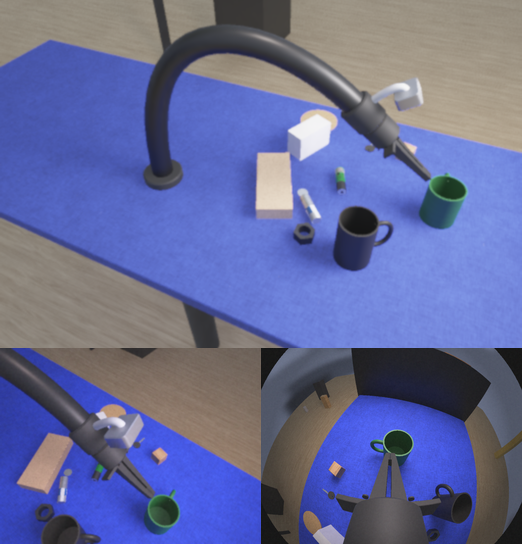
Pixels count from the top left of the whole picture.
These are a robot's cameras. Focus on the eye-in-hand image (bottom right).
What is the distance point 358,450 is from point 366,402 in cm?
27.0

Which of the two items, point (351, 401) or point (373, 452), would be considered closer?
point (373, 452)

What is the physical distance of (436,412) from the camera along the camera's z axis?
0.41m

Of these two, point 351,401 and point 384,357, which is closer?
point 384,357

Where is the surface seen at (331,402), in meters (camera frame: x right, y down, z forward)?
(-1.693, -1.211, 1.876)

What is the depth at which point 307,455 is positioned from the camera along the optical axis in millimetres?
1102

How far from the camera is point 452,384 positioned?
0.27m

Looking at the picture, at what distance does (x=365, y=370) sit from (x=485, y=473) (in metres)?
2.59

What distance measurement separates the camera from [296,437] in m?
1.27

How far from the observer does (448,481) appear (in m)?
0.23

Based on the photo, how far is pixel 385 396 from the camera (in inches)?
17.00

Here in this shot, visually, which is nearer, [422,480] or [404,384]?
[422,480]

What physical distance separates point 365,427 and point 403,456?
0.21 m

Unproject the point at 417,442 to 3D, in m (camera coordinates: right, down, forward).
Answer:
(0.091, -0.011, 0.301)

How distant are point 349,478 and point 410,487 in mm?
180

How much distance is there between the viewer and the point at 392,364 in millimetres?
268

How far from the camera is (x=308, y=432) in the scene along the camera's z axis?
135.8 cm

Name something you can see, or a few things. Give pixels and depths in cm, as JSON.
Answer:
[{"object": "nut", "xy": [431, 532], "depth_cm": 14.1}, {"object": "cube", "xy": [336, 469], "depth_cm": 20.5}, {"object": "mug", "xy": [395, 445], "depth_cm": 27.7}, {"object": "key", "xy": [330, 494], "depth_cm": 19.1}]
